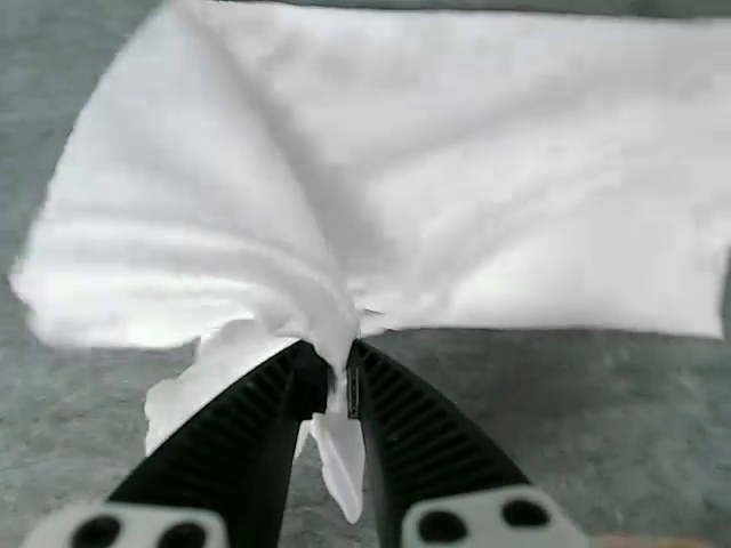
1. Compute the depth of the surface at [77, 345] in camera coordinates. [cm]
Close to 24.1 cm.
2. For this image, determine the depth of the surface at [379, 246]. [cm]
22.0 cm, roughly.
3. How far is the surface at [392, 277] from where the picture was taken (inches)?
About 8.8 in from the camera.
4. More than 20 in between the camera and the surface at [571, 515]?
Nope
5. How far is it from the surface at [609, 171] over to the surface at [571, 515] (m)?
About 0.186 m, straight-line.
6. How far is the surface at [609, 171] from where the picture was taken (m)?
Approximately 0.213 m.
